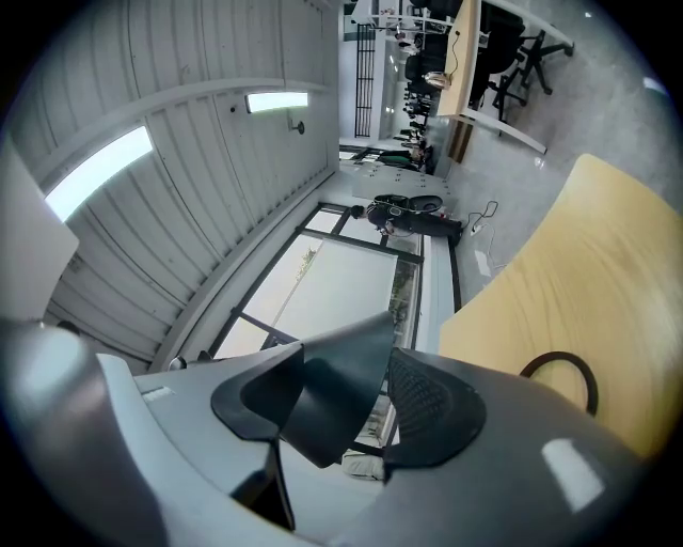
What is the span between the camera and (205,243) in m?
1.556

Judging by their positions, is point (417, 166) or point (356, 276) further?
point (417, 166)

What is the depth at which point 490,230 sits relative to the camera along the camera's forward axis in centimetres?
108.3

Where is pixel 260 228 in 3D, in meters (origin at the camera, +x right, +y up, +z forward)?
(-1.201, 0.606, 2.167)

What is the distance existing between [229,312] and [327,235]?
5.929 feet

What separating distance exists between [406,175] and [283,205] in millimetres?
2366

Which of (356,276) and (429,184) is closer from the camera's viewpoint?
(356,276)

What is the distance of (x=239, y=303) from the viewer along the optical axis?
1.801m

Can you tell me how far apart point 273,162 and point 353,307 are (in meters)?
2.444

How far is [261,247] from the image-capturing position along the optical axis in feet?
6.901

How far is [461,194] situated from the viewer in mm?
1613

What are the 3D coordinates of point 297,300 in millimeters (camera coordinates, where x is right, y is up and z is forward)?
(-570, -387, 1935)

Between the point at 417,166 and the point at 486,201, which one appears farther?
the point at 417,166

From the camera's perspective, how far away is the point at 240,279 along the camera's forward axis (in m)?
1.849

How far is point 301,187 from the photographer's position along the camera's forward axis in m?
2.879

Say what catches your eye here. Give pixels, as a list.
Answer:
- thin shade (333, 388)

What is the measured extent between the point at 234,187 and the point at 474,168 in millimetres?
2928

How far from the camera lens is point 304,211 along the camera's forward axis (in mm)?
2812
